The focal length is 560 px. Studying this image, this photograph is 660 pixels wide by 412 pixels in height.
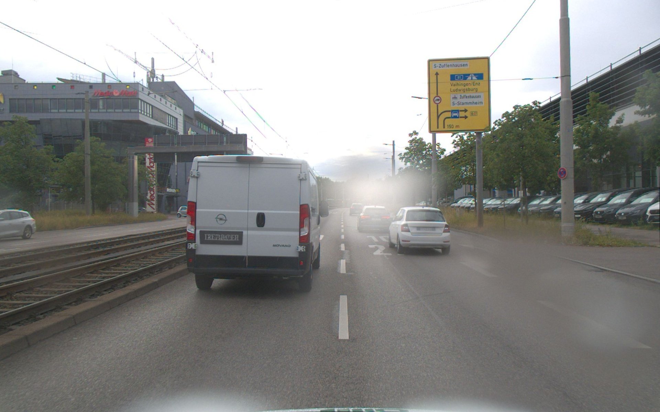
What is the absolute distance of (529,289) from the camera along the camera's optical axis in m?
10.2

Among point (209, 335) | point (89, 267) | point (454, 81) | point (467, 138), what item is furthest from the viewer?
point (467, 138)

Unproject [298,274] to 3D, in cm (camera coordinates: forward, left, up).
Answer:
(811, 54, -100)

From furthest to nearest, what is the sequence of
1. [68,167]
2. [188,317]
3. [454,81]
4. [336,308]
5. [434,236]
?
[68,167] > [454,81] > [434,236] > [336,308] > [188,317]

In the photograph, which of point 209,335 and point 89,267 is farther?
point 89,267

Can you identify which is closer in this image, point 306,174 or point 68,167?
point 306,174

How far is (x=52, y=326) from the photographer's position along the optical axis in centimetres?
618

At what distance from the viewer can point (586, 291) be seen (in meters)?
10.00

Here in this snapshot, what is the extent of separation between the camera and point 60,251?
1721cm

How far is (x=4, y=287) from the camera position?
9.34m

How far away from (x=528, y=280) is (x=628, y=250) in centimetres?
734

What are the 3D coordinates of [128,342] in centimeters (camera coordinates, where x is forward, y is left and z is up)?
(600, 224, -144)

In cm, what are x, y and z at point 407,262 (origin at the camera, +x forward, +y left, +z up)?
(1439, -187, -149)

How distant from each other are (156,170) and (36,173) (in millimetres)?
24051

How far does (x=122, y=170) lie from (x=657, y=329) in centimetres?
5492

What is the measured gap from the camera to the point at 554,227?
73.5ft

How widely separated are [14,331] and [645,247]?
17.3 m

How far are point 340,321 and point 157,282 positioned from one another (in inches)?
156

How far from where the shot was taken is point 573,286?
1062 cm

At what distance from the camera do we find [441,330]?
668 cm

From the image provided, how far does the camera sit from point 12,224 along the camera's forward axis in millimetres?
27156

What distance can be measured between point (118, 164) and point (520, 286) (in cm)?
5169

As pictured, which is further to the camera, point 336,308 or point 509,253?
point 509,253
